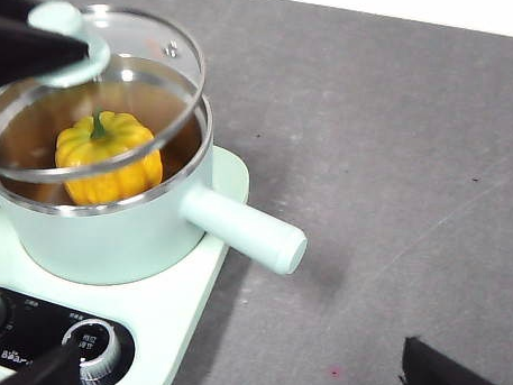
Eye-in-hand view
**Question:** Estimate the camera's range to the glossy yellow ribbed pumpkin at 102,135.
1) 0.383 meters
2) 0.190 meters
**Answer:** 1) 0.383 meters

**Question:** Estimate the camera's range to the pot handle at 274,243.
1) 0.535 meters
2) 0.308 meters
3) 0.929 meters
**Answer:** 2) 0.308 meters

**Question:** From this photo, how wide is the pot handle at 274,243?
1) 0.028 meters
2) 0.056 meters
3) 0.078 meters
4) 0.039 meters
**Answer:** 1) 0.028 meters

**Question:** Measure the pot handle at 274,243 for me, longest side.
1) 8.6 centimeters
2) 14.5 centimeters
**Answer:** 1) 8.6 centimeters

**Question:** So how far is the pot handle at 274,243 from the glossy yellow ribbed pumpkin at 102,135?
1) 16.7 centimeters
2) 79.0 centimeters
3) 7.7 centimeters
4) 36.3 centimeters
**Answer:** 1) 16.7 centimeters

